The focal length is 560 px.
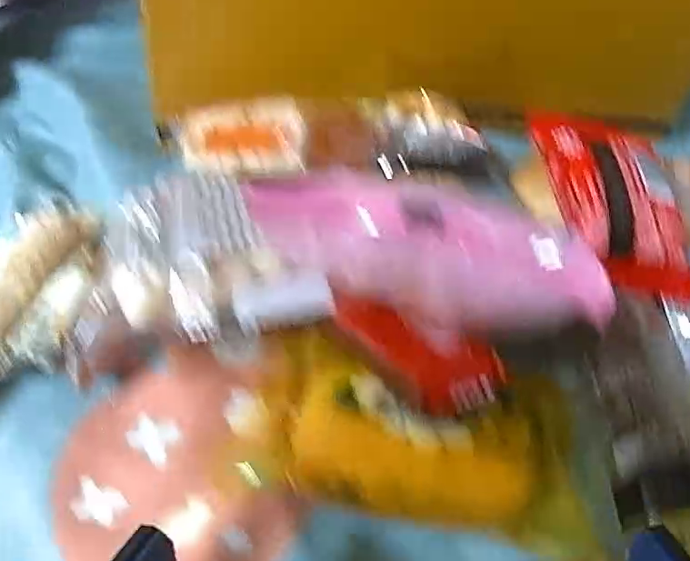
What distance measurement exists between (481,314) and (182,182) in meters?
0.12

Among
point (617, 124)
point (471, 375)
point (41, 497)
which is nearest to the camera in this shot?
point (471, 375)

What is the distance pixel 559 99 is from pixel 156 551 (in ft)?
0.99

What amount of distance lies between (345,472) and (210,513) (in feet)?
0.17

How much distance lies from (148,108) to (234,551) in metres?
0.25

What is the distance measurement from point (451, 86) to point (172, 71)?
0.460 feet

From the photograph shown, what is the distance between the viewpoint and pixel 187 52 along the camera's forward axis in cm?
23.7

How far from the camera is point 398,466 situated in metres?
0.13

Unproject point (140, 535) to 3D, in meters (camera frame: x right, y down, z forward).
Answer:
(-0.040, 0.047, 0.094)

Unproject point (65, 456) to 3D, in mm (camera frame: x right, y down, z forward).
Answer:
(-98, 56, 168)

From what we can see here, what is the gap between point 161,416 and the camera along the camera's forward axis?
0.593 ft

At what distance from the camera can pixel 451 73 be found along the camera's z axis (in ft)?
0.89

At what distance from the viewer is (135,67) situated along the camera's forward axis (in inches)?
13.08

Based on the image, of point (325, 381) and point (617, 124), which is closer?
point (325, 381)

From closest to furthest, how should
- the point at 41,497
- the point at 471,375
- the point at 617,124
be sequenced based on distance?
the point at 471,375 < the point at 41,497 < the point at 617,124

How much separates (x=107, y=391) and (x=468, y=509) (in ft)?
0.43

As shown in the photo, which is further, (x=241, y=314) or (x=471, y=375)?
(x=241, y=314)

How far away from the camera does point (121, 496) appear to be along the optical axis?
161mm

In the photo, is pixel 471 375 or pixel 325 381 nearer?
pixel 471 375

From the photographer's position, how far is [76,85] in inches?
11.89

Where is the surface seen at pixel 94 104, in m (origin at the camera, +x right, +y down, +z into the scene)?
(-0.145, -0.106, 0.291)

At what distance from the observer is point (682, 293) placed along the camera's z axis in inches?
7.10

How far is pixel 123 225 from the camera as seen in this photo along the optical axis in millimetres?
179
